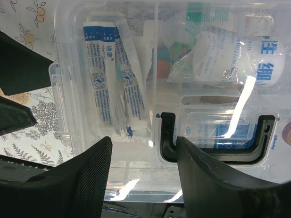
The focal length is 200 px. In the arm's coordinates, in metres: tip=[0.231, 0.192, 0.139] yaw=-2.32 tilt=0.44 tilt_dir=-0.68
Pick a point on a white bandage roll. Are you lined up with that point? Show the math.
White bandage roll: at (226, 59)
Spot straight below the gripper: (144, 129)
Error right in the picture ≈ 0.052 m
Error up in the picture ≈ 0.057 m
Picture right, in the arm's axes = (cos(yaw), sin(yaw)) = (cos(-2.32), sin(-2.32)) = (-0.681, -0.732)
Picture up, in the arm's axes = (-sin(yaw), cos(yaw)) = (0.732, -0.681)
Move = error right × picture right + error up × picture up = 0.052 × (-0.681, -0.732) + 0.057 × (0.732, -0.681) = (0.006, -0.077) m
New position = tip + move = (0.231, 0.192) + (0.006, -0.077) = (0.237, 0.115) m
Length of the move = √(0.006² + (-0.077)²) = 0.077 m
Lined up (within 0.02 m)? 0.077 ≥ 0.02, so no
